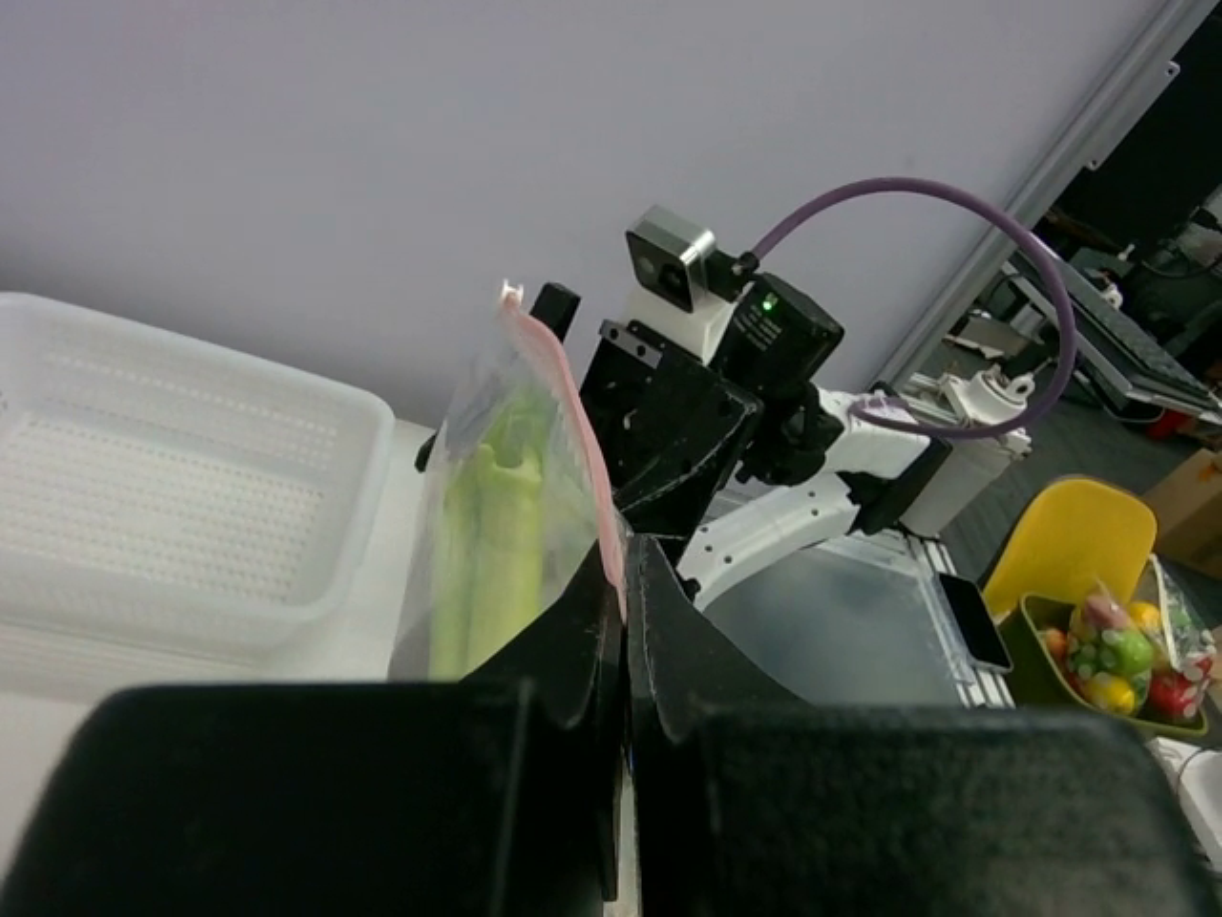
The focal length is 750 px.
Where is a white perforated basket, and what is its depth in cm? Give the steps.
Location: (193, 482)
Endpoints: (122, 643), (204, 344)
Apparent span = √((204 − 122)² + (643 − 344)²) = 310 px
True span ≈ 26.6 cm
Depth = focal length × true span ÷ apparent span = 750 × 26.6 ÷ 310 = 64.4 cm
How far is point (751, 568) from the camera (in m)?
0.665
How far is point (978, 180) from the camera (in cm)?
73.9
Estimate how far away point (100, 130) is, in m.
0.700
